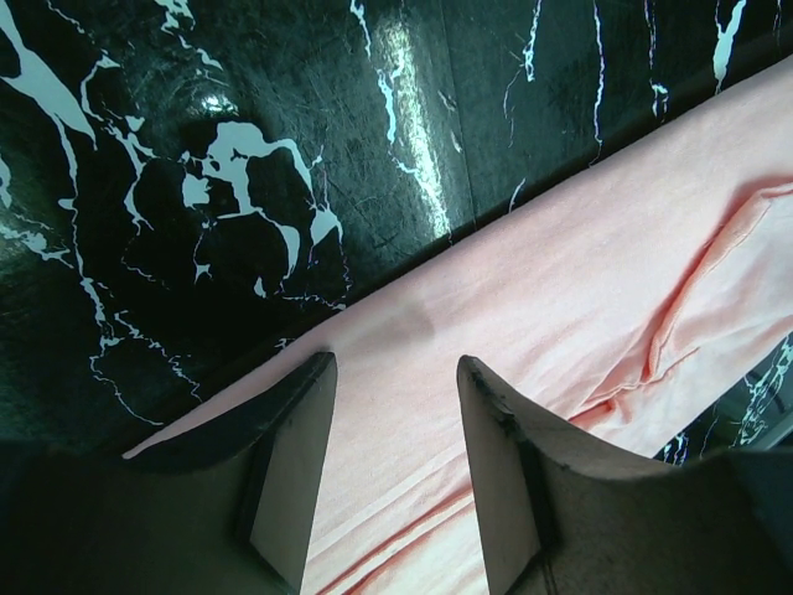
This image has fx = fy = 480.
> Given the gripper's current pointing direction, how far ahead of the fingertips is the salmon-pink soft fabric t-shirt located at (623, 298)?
5.6 centimeters.
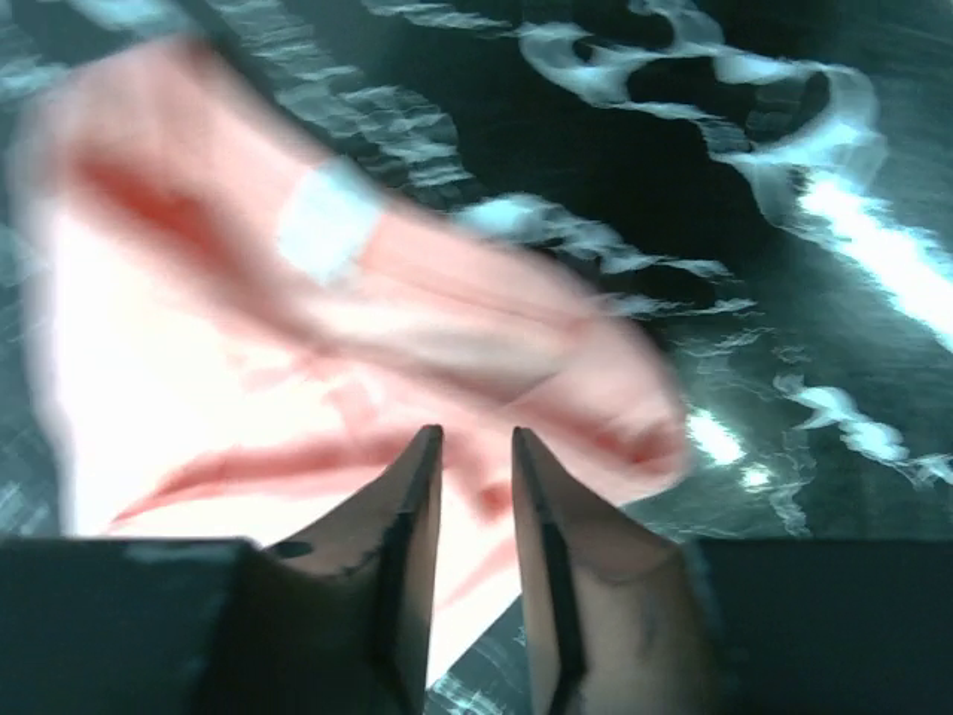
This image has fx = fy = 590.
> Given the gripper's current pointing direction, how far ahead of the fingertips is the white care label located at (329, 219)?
6.1 centimeters.
